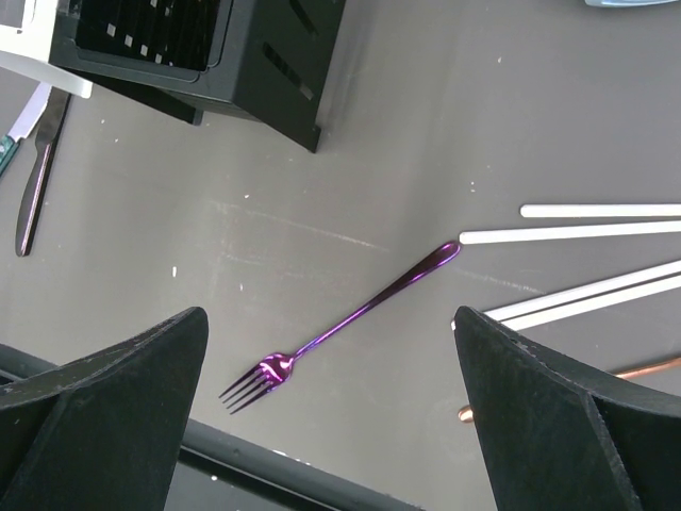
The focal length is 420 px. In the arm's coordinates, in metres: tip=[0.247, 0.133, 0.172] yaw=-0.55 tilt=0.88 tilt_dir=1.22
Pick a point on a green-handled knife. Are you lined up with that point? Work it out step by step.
Green-handled knife: pixel (34, 109)
Going straight down, the gripper lands at: (384, 284)
Offset right in the image ≈ -0.311 m
Offset up in the image ≈ 0.147 m
Image right, in the arm's axes = (cos(yaw), sin(yaw)) = (cos(-0.55), sin(-0.55)) = (0.853, -0.523)
Image up, in the arm's axes = (-sin(yaw), cos(yaw)) = (0.523, 0.853)
Move = offset right · image right + offset up · image up = -0.311 · (0.853, -0.523) + 0.147 · (0.523, 0.853) = (-0.188, 0.288) m
Target = tip + move = (0.247, 0.133) + (-0.188, 0.288) = (0.059, 0.421) m
Distance to move = √((-0.188)² + 0.288²) = 0.344 m
Lined up (within 0.02 m)? 0.344 ≥ 0.02, so no
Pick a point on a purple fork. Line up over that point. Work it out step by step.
Purple fork: pixel (272, 369)
Going straight down, the gripper lands at: (384, 284)
Offset right in the image ≈ -0.087 m
Offset up in the image ≈ -0.070 m
Image right, in the arm's axes = (cos(yaw), sin(yaw)) = (cos(-0.55), sin(-0.55)) = (0.853, -0.523)
Image up, in the arm's axes = (-sin(yaw), cos(yaw)) = (0.523, 0.853)
Move = offset right · image right + offset up · image up = -0.087 · (0.853, -0.523) + (-0.070) · (0.523, 0.853) = (-0.111, -0.014) m
Target = tip + move = (0.247, 0.133) + (-0.111, -0.014) = (0.136, 0.119) m
Distance to move = √((-0.111)² + (-0.014)²) = 0.112 m
Lined up before moving (within 0.02 m)? 0.112 ≥ 0.02, so no
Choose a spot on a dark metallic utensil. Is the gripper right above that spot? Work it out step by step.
Dark metallic utensil: pixel (50, 125)
Going straight down, the gripper lands at: (384, 284)
Offset right in the image ≈ -0.293 m
Offset up in the image ≈ 0.132 m
Image right, in the arm's axes = (cos(yaw), sin(yaw)) = (cos(-0.55), sin(-0.55)) = (0.853, -0.523)
Image up, in the arm's axes = (-sin(yaw), cos(yaw)) = (0.523, 0.853)
Move = offset right · image right + offset up · image up = -0.293 · (0.853, -0.523) + 0.132 · (0.523, 0.853) = (-0.181, 0.266) m
Target = tip + move = (0.247, 0.133) + (-0.181, 0.266) = (0.066, 0.399) m
Distance to move = √((-0.181)² + 0.266²) = 0.322 m
Lined up (within 0.02 m)? 0.322 ≥ 0.02, so no
